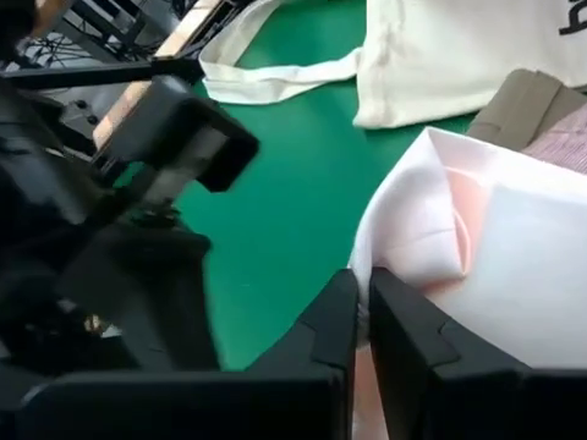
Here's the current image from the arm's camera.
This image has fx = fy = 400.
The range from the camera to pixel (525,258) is 10.4 centimeters.
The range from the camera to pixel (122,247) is 13.7 centimeters.
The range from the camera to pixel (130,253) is 13.9 centimeters.
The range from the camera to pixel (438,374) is 5.5 centimeters.
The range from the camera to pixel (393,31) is 36.6 centimeters.
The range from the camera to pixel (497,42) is 29.7 centimeters.
